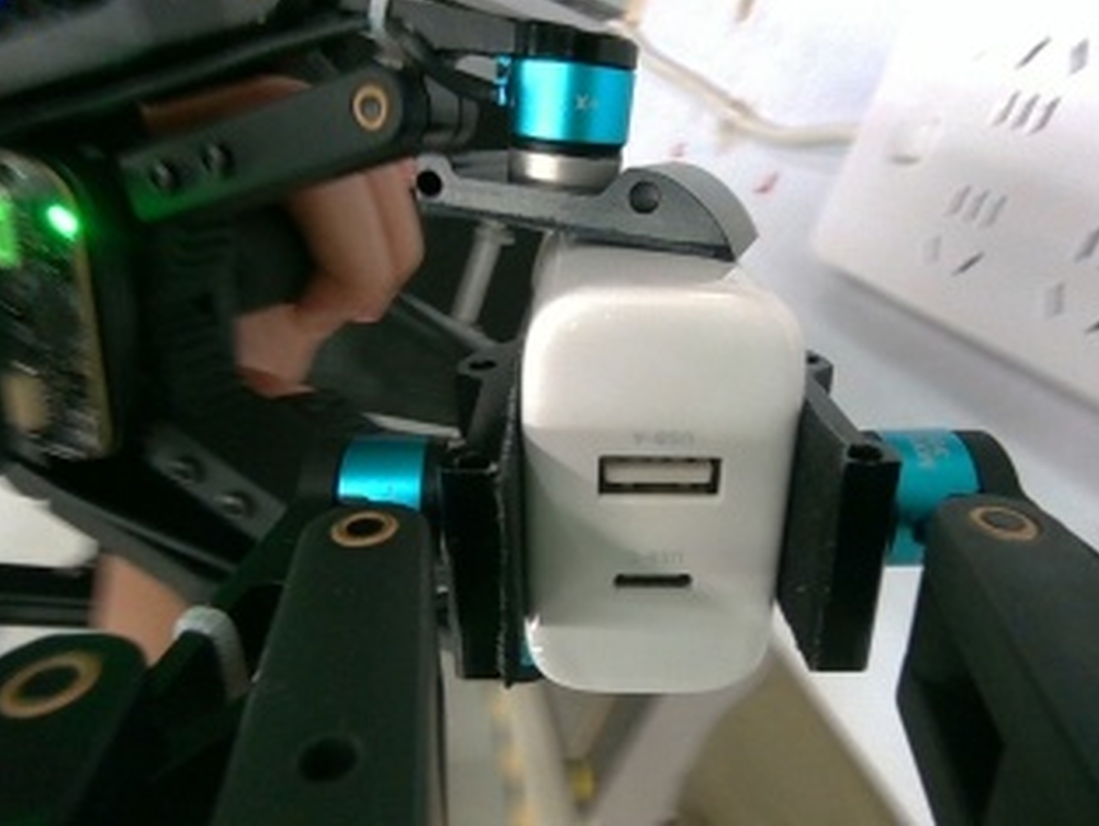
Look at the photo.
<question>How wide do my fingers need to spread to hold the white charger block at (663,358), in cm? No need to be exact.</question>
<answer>3</answer>
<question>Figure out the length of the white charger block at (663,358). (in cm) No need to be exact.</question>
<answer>6</answer>
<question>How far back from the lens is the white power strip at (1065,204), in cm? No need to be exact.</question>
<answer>18</answer>
